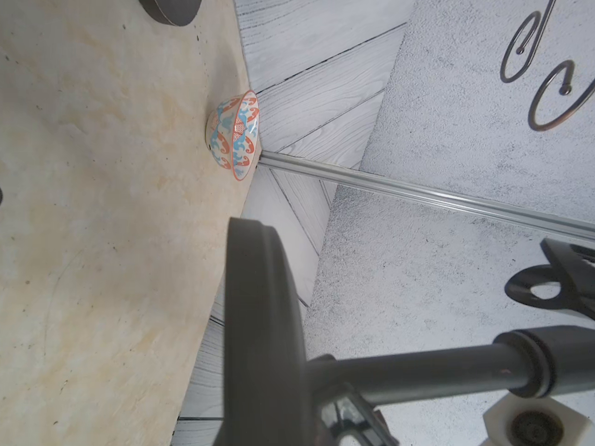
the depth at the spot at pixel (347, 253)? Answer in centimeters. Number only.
81.3
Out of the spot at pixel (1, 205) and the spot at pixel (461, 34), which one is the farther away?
spot at pixel (461, 34)
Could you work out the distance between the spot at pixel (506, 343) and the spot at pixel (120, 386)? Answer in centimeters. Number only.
40.7
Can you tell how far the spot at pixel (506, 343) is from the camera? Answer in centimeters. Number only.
15.0
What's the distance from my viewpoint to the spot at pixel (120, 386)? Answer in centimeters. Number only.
35.7
